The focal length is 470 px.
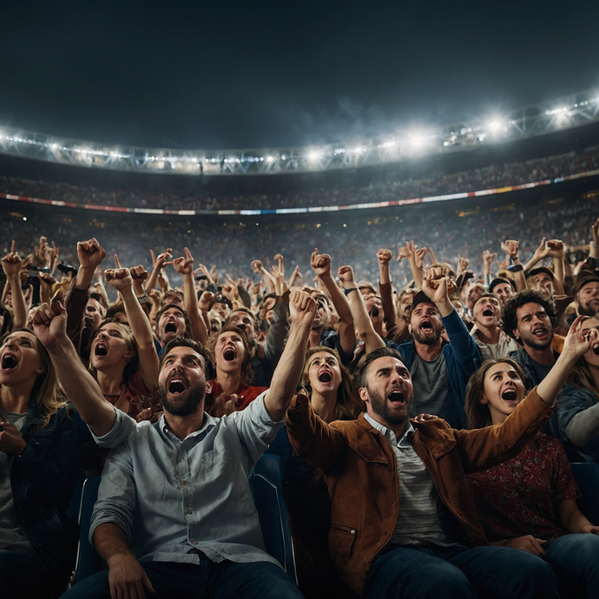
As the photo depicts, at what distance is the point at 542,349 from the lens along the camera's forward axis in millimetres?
3572

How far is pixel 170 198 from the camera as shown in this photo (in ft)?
82.6

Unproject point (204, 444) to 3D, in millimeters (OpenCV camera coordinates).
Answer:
(-482, 738, 2395)

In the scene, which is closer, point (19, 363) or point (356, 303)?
point (19, 363)

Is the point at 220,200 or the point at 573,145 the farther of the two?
the point at 220,200

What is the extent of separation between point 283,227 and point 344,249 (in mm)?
3532

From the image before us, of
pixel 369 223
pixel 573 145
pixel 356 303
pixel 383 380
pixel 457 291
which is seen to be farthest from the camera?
pixel 369 223

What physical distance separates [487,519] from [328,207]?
22.3m

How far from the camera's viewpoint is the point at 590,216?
19.8m

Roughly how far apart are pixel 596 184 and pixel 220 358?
70.1 feet

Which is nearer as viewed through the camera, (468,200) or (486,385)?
(486,385)

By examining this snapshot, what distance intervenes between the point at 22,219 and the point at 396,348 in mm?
22474

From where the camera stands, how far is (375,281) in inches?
858

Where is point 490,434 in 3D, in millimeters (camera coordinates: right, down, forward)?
(1048, 739, 2584)

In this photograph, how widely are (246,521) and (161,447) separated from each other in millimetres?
562

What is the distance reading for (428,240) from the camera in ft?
75.3

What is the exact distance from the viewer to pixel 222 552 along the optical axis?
2.12m

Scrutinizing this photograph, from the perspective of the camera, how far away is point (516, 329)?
150 inches

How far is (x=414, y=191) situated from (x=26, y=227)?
18538mm

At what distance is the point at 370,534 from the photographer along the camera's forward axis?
2.33m

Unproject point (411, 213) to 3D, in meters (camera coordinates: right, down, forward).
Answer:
(5.60, -4.29, 23.67)

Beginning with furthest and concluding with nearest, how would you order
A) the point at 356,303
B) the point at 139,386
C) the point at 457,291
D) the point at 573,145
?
the point at 573,145
the point at 457,291
the point at 356,303
the point at 139,386

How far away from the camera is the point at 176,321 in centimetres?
435
